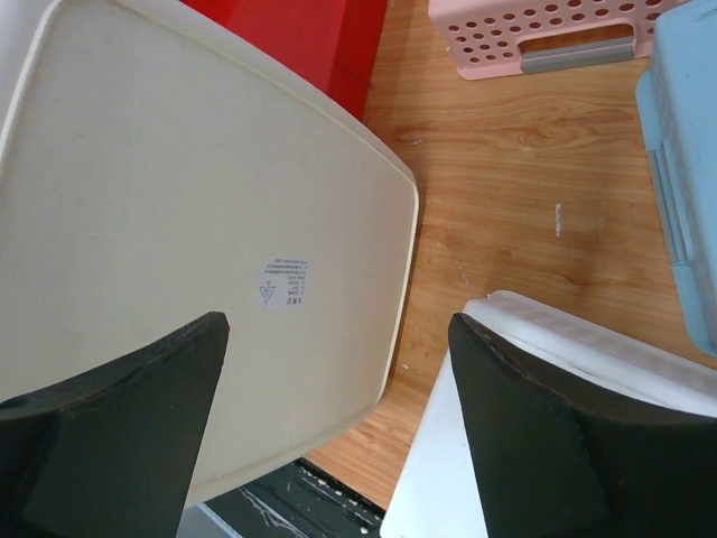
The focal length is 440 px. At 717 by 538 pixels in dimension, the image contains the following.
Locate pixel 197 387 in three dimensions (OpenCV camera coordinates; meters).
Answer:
(-0.045, 0.034, 0.123)

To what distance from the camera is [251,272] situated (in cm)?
22.9

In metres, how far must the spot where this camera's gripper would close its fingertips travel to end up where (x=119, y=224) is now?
0.094

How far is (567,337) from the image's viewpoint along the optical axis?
258 millimetres

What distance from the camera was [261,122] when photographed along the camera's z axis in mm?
219

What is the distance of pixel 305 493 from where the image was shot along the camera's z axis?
0.470 meters

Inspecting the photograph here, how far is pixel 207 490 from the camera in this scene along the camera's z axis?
23.5cm

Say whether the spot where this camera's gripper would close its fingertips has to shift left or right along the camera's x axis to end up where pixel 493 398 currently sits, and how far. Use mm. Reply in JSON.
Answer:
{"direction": "right", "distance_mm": 40}

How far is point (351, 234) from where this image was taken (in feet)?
1.012

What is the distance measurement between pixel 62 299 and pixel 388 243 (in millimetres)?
248

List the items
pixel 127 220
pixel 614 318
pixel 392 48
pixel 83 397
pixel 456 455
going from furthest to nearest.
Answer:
pixel 392 48 > pixel 614 318 > pixel 456 455 > pixel 127 220 > pixel 83 397

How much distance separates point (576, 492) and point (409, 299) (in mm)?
352

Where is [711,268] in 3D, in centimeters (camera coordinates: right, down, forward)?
(18.3, 0.1, 22.1)

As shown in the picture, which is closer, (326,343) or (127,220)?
(127,220)

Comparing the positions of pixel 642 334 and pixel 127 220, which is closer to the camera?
pixel 127 220

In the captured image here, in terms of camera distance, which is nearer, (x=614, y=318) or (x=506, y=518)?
(x=506, y=518)

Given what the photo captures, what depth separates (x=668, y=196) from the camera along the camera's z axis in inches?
11.43

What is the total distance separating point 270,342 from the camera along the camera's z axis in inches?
9.90

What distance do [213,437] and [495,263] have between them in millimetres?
258

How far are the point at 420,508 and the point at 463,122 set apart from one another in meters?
0.322

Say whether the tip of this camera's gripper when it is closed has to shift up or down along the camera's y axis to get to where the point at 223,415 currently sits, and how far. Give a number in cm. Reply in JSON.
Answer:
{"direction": "down", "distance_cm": 5.9}

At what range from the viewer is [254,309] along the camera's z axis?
0.776 ft

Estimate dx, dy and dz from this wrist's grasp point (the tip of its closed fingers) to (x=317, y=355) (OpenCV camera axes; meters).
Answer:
(-0.019, 0.041, 0.145)

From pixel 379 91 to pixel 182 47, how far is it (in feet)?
1.045

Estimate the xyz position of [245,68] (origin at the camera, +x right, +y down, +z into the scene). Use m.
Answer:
(-0.051, -0.092, 0.203)

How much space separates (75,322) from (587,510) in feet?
0.560

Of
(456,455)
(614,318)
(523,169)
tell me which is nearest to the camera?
(456,455)
